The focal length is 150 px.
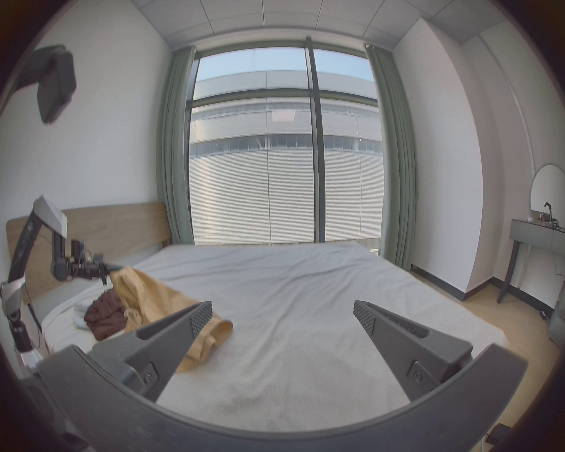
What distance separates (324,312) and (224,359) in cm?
38.2

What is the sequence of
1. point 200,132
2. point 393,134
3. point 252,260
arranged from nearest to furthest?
point 252,260 < point 393,134 < point 200,132

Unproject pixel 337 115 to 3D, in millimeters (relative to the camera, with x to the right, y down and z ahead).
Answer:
(593, -1177, 1349)

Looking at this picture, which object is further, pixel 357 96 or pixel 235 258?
pixel 357 96

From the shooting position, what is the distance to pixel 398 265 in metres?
1.412

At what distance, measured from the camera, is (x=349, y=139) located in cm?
138.0

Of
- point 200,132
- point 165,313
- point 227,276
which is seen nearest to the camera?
point 165,313

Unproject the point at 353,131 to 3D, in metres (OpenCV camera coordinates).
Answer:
(0.757, -0.997, 1.367)

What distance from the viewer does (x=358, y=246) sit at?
1.282 meters

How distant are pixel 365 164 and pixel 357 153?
137 mm

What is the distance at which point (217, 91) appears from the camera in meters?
1.320

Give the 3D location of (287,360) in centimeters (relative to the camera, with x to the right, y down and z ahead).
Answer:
(1.7, 36.8, 33.6)

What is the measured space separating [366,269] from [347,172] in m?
1.011

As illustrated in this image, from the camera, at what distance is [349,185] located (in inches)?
57.02

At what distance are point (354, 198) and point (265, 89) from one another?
1514 millimetres

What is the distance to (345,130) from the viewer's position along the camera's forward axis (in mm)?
1367

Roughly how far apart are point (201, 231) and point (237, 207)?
0.488 meters

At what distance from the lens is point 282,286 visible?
2.409 ft

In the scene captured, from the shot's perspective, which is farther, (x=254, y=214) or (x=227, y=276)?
(x=254, y=214)

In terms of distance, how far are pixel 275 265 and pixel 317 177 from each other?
94.2cm

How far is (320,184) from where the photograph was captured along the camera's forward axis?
1.419 metres

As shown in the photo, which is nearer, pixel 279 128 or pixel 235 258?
pixel 235 258

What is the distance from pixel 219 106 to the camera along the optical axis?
1.395 meters
